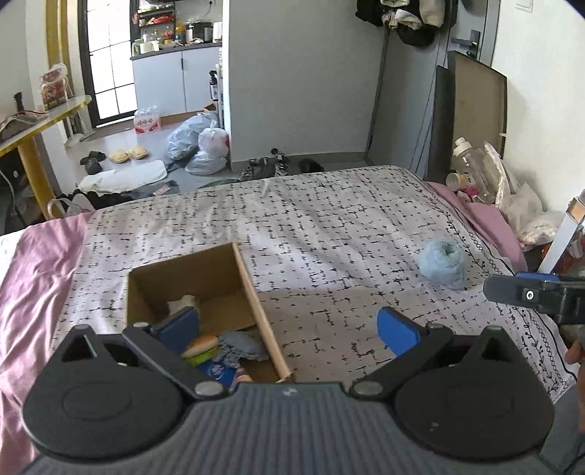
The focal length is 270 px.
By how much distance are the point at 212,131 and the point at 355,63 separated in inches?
37.49

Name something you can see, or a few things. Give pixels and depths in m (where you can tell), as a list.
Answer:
- yellow table (56,114)
- burger-shaped soft toy (200,346): 0.302 m
- pink sheet (33,278)
- patterned bedspread (329,219): 0.576 m
- cardboard box (219,270): 0.373 m
- grey cloth (240,345): 0.309 m

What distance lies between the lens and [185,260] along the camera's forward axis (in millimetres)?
343

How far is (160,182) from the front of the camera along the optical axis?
1.517 metres

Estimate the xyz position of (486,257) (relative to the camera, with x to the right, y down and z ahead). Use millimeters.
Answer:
(434, 28, 487)

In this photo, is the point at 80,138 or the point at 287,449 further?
the point at 80,138

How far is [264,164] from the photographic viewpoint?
60.36 inches

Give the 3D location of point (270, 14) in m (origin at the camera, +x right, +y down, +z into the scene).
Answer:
(-0.101, -1.189, 1.032)

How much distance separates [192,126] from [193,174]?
1.060 ft

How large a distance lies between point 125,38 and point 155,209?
2857 millimetres

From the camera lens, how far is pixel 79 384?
0.047m

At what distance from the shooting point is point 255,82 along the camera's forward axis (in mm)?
1301

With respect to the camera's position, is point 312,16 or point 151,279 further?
point 312,16

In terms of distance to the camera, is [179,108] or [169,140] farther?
[179,108]

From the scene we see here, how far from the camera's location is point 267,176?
1.539m

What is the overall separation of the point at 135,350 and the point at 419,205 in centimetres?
66.3

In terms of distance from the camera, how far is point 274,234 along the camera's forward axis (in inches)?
20.86

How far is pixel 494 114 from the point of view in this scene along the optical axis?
74.4cm
